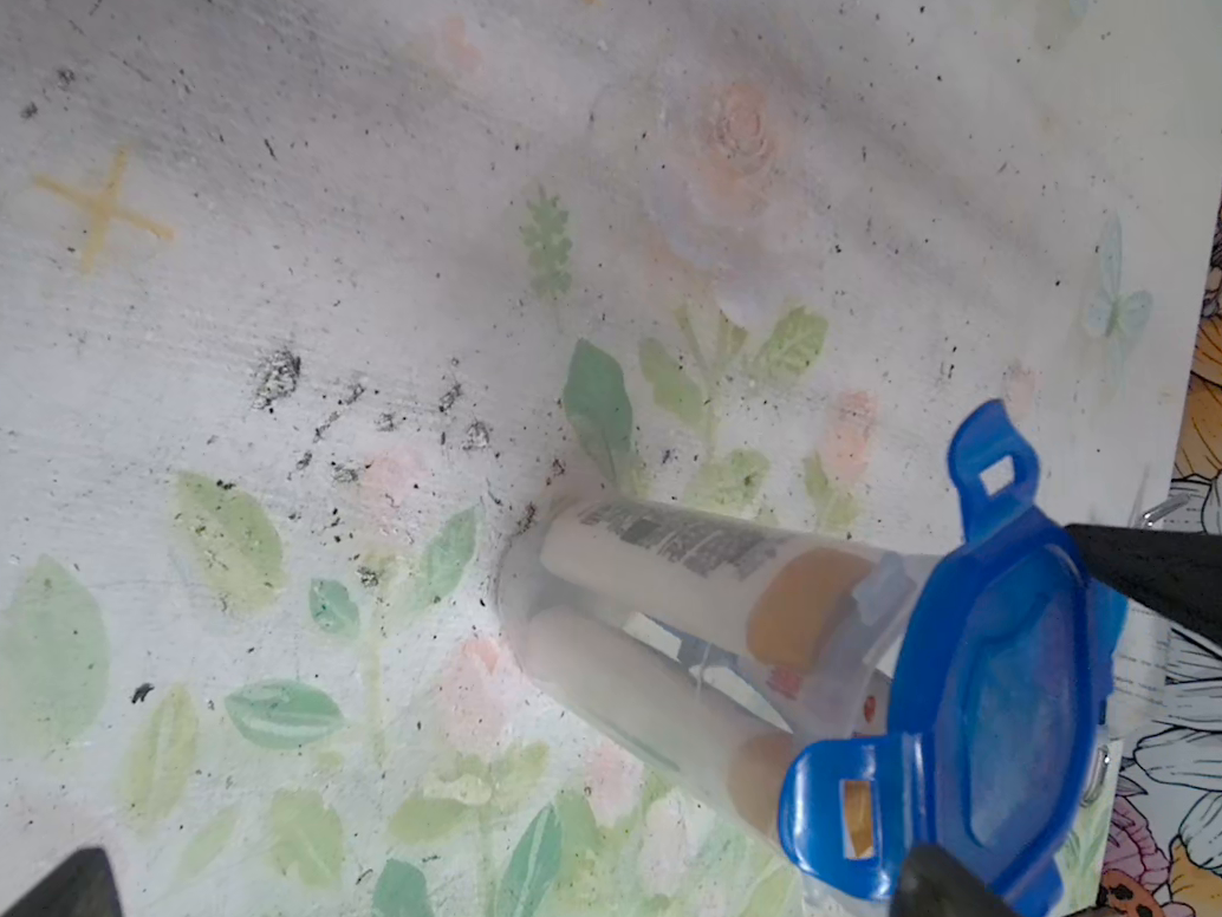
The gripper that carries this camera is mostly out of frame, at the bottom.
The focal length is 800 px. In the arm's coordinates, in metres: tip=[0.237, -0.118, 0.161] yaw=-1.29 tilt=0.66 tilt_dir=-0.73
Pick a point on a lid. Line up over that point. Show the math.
Lid: at (969, 776)
Spot straight below the gripper: (215, 572)
Gap right in the picture ~ 0.114 m
Gap up in the picture ~ -0.023 m
Picture right, in the arm's axes = (cos(yaw), sin(yaw)) = (cos(-1.29), sin(-1.29)) = (0.277, -0.961)
Picture up, in the arm's axes = (-sin(yaw), cos(yaw)) = (0.961, 0.277)
Move = gap right * picture right + gap up * picture up = 0.114 * (0.277, -0.961) + (-0.023) * (0.961, 0.277) = (0.009, -0.116) m
Goal = tip + move = (0.237, -0.118) + (0.009, -0.116) = (0.246, -0.234) m
Distance to move = sqrt(0.009**2 + (-0.116)**2) = 0.116 m
Lined up before the move (within 0.02 m)? 0.116 >= 0.02, so no
